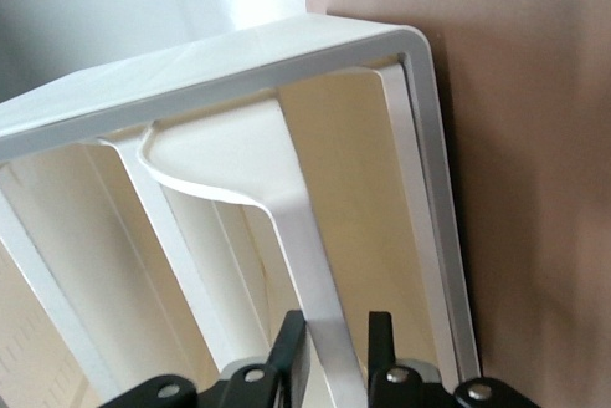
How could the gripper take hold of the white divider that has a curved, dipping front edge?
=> Pinch its thin front edge
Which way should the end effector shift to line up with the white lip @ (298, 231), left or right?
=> left
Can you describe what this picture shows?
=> A black two-fingered gripper is in front of a white plastic holder with a grey rim and several upright dividers, next to a brown surface.
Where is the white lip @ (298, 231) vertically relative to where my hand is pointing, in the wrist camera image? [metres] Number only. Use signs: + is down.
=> -0.045
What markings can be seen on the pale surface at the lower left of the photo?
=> It has rows of short, faint dashes or slots.
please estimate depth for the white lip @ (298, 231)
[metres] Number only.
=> 0.152
